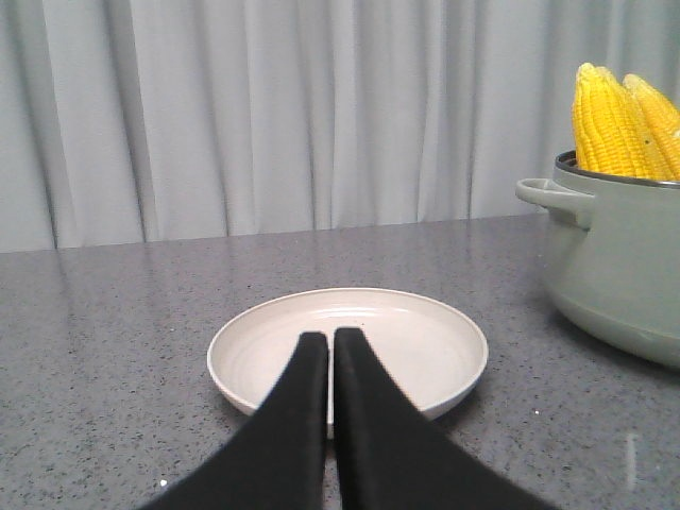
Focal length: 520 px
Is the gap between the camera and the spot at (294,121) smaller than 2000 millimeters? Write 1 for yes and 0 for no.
1
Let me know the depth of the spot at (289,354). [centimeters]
40.6 centimeters
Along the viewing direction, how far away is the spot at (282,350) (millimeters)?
410 millimeters
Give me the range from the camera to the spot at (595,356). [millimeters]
397 millimeters
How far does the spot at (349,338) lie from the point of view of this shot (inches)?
4.4 inches
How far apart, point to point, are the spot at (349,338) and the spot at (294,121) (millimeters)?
668 millimeters
